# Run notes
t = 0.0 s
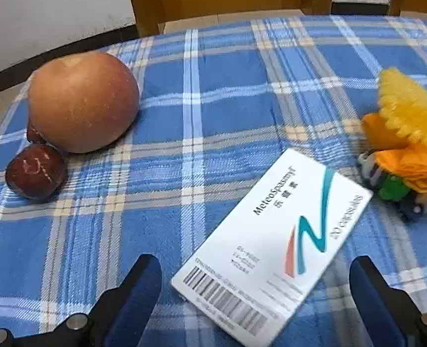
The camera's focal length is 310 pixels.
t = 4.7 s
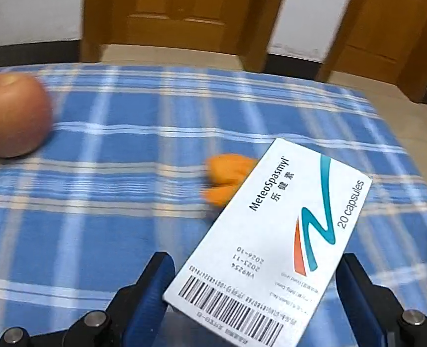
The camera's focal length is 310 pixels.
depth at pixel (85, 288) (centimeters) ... 16
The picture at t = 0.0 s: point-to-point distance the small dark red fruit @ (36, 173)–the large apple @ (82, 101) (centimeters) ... 5
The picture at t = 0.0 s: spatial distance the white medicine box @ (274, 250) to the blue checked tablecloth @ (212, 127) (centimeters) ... 10
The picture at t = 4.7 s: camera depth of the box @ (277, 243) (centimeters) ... 11
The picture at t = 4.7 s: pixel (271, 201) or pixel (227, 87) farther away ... pixel (227, 87)
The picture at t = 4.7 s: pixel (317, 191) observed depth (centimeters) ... 12
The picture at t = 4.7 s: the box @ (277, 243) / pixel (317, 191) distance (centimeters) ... 3
